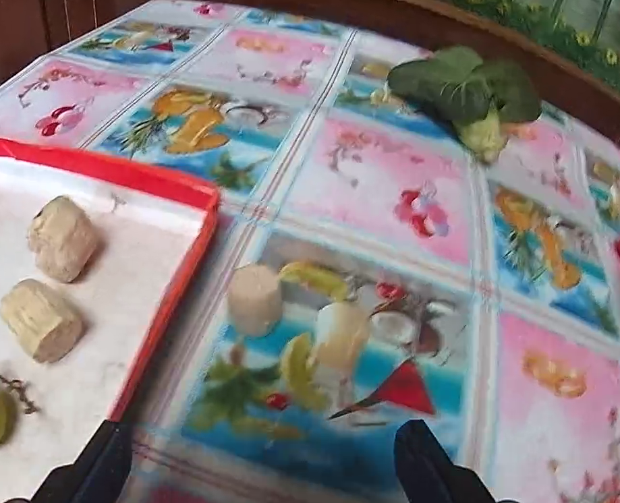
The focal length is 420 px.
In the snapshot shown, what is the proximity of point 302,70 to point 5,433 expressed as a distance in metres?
0.39

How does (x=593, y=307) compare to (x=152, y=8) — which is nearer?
(x=593, y=307)

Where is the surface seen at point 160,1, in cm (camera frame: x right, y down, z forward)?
(-19.4, -36.3, 48.1)

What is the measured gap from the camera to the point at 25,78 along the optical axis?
1.000 feet

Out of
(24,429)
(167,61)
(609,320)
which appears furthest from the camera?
(167,61)

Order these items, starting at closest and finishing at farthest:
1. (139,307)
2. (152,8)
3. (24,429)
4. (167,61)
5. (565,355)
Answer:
(24,429), (139,307), (565,355), (167,61), (152,8)

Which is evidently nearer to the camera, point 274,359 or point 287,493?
point 287,493

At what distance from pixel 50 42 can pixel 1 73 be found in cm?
29.8

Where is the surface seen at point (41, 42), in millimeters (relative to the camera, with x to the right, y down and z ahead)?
(-850, -745, 1045)

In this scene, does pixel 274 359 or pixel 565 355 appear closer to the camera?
pixel 274 359

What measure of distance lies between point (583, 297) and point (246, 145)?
0.873ft

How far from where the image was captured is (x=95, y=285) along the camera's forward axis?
7.22 inches

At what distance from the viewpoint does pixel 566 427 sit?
0.18 metres

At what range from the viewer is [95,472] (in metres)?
0.07

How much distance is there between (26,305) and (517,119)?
1.337 ft

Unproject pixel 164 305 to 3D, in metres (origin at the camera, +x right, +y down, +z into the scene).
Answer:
(-0.056, 0.020, 0.153)

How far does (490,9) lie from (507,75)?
2.917 feet

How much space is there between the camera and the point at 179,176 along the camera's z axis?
8.06 inches

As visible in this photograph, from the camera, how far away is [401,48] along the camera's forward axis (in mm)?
446

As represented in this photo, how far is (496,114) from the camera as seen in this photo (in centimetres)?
32.8

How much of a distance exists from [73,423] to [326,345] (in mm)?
119

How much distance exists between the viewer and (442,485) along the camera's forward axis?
78mm

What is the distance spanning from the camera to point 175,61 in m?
0.37
